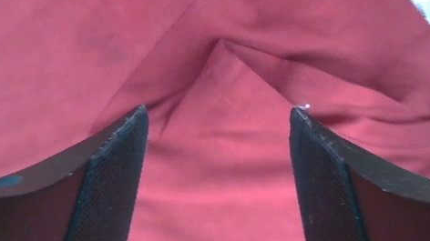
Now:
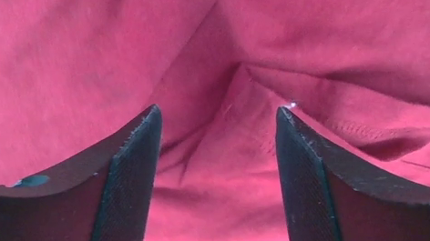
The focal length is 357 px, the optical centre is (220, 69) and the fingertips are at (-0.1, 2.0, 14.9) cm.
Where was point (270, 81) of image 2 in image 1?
[242, 56]
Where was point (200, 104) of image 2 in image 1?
[184, 68]
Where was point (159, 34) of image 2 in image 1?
[157, 8]
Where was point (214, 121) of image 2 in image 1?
[195, 83]
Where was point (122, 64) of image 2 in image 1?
[122, 30]
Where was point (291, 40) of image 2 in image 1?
[261, 25]
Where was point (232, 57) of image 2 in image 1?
[214, 33]
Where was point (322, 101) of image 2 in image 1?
[282, 75]
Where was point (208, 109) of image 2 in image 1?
[190, 73]
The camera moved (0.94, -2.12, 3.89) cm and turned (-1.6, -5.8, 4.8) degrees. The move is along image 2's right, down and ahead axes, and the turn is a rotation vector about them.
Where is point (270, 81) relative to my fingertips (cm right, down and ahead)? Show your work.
In image 1: (242, 56)
Lens distortion: small
Without the rotation = (242, 56) rotated by (1.6, 5.8, -4.8) degrees = (277, 42)
Shift in y = 42 - 81 = -39 px
Pixels from centre = 42 - 69 = -27 px
Depth = (focal length * move down - pixels from centre * move ahead) / shift = (357 * (-2.12) - (-27) * 3.89) / (-39) = (-756.84 - (-105.03)) / (-39) = -651.81 / (-39) = 16.7 cm
Right of the camera = (x - centre x) * depth / focal length = (270 - 220) * 16.7 / 357 = 2.3 cm
Down from the camera = (y - centre y) * depth / focal length = (81 - 69) * 16.7 / 357 = 0.6 cm
Offset = (right, down, depth) - fingertips = (2.3, 0.6, 16.7) - (-0.1, 2.0, 14.9) = (2.4, -1.4, 1.8) cm
Is that point where the fingertips would close? no
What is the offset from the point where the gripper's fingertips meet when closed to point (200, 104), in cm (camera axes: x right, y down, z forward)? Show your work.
In image 1: (184, 68)
Lens distortion: small
Without the rotation = (184, 68) rotated by (1.6, 5.8, -4.8) degrees = (220, 60)
Shift in y = 60 - 104 = -44 px
Pixels from centre = 60 - 69 = -9 px
Depth = (focal length * move down - pixels from centre * move ahead) / shift = (357 * (-2.12) - (-9) * 3.89) / (-44) = (-756.84 - (-35.01)) / (-44) = -721.83 / (-44) = 16.4 cm
Right of the camera = (x - centre x) * depth / focal length = (200 - 220) * 16.4 / 357 = -0.9 cm
Down from the camera = (y - centre y) * depth / focal length = (104 - 69) * 16.4 / 357 = 1.6 cm
Offset = (right, down, depth) - fingertips = (-0.9, 1.6, 16.4) - (-0.1, 2.0, 14.9) = (-0.8, -0.4, 1.5) cm
Is that point where the fingertips would close? maybe
